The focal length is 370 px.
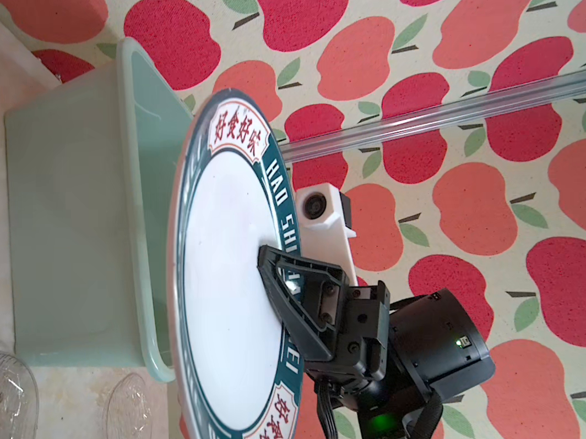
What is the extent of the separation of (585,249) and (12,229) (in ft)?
3.152

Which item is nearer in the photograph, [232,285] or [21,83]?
[232,285]

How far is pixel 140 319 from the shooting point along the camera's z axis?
0.338m

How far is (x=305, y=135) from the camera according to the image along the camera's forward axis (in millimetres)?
919

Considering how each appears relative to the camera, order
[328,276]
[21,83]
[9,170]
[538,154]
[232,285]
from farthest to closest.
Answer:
[538,154]
[21,83]
[9,170]
[328,276]
[232,285]

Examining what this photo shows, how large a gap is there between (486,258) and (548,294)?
0.110m

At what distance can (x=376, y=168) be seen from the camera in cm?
91.7

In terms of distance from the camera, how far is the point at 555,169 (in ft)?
2.871

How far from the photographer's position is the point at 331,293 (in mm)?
270

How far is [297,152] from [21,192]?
642 mm

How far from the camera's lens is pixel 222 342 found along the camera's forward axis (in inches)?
6.96

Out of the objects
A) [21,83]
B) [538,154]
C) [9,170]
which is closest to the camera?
[9,170]

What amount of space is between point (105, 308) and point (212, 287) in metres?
0.244

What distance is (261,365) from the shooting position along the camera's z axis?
212 millimetres

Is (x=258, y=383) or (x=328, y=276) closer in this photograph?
(x=258, y=383)

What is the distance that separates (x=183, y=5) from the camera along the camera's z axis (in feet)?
1.757

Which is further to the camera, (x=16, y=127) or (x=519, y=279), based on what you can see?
(x=519, y=279)

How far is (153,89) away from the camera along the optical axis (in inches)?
18.97

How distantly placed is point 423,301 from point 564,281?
0.598 meters

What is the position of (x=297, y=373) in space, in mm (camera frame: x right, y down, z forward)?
(2, 96, 245)

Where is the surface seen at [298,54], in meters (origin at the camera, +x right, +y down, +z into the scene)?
(0.001, -0.267, 0.690)

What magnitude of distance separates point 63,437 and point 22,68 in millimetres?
477

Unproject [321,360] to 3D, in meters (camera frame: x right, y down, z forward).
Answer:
(0.017, 0.088, 0.250)
